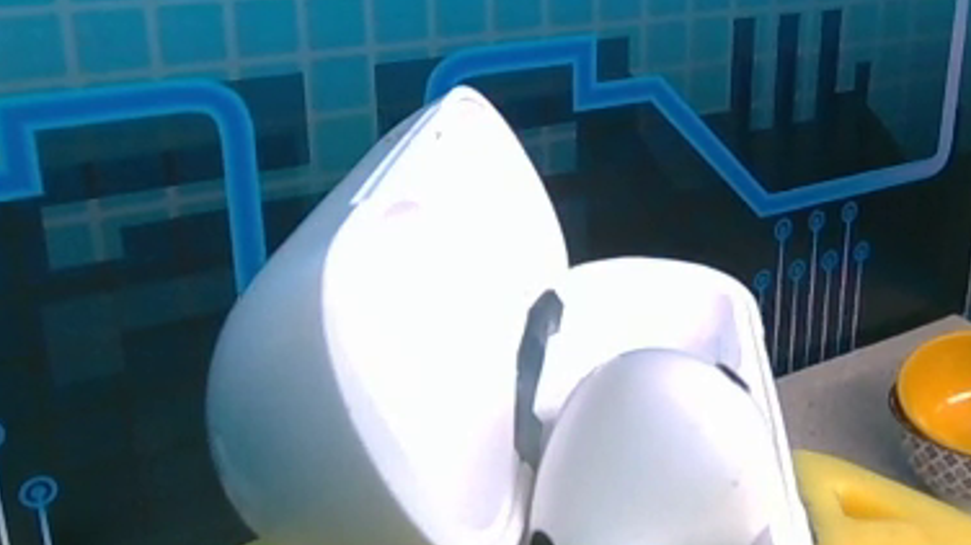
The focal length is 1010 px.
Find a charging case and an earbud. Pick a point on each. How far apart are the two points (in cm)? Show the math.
Charging case: at (365, 355), depth ≈ 5.1 cm
Earbud: at (659, 461), depth ≈ 5.8 cm
Gap across the image ≈ 1.7 cm
Depth gap = 5.8 − 5.1 = 0.7 cm
Distance = √(gap across the image² + depth gap²) = √(1.7² + 0.7²) = 1.8 cm
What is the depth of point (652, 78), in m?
0.681
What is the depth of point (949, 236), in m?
0.911
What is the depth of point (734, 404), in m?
0.061
